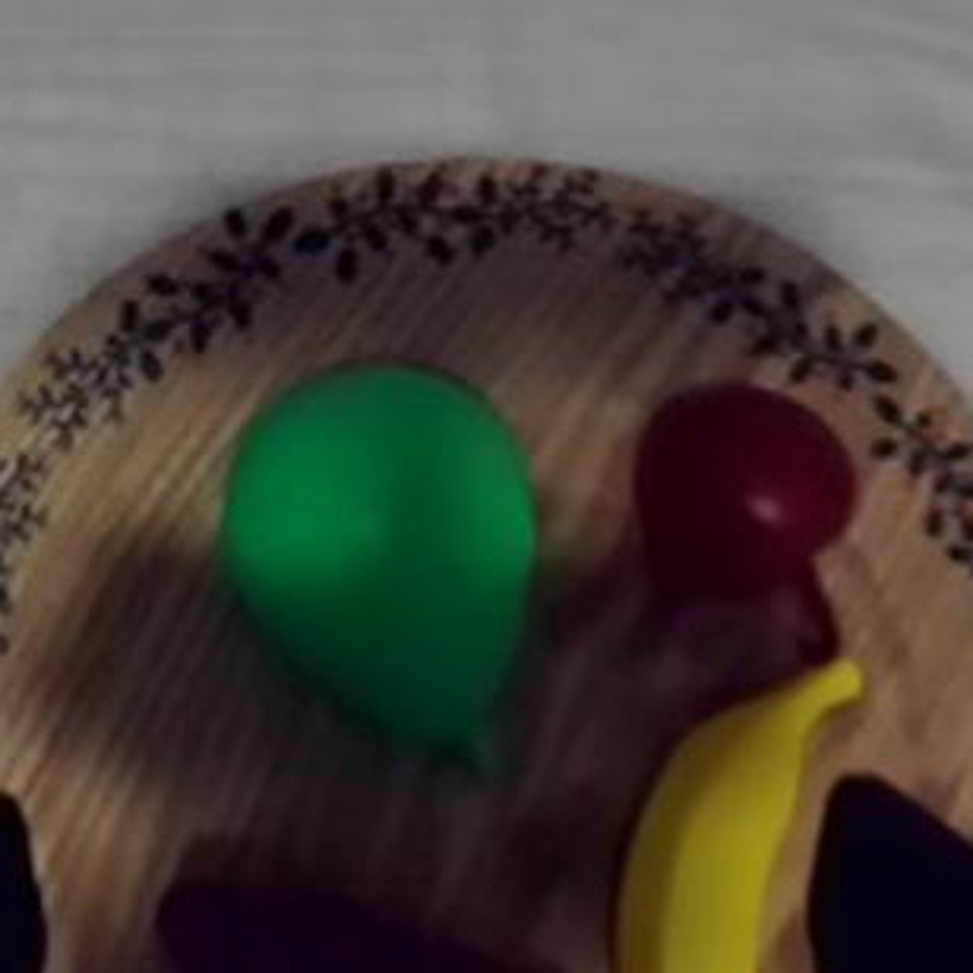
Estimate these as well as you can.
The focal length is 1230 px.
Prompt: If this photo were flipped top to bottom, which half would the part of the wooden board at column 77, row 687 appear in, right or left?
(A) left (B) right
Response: (A) left

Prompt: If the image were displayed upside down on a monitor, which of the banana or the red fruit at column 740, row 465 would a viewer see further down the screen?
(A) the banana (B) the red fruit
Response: (B) the red fruit

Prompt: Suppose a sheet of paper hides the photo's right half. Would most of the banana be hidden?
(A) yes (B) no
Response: (A) yes

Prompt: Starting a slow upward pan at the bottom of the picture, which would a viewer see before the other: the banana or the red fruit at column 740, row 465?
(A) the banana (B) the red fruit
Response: (A) the banana

